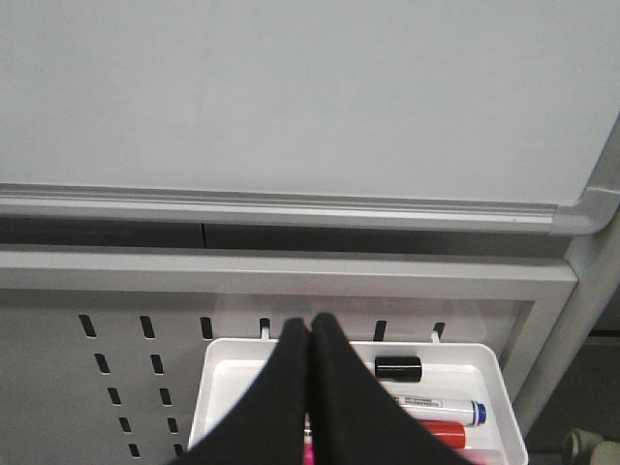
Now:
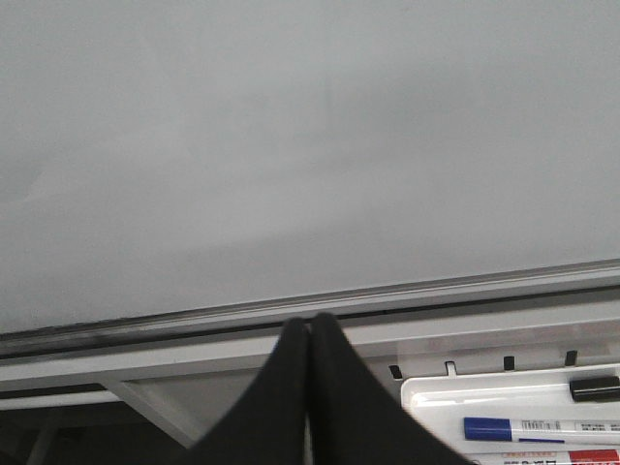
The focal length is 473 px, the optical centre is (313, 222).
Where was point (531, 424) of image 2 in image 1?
hidden
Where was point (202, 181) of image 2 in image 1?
out of view
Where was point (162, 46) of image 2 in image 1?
out of view
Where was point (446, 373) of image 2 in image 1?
[258, 335]
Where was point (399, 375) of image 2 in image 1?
[209, 333]
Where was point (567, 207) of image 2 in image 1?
[401, 142]
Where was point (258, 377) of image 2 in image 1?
on the gripper
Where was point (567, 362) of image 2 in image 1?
[375, 337]
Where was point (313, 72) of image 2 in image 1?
out of view
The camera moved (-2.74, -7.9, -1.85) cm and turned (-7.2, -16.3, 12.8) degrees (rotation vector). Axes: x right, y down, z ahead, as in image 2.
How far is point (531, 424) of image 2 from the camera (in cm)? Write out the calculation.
Same point in image 1: hidden, so can't triangulate
Depth ~ 31.3 cm
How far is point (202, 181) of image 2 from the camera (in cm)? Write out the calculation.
Same point in image 1: out of view, so can't triangulate
Depth ~ 23.1 cm
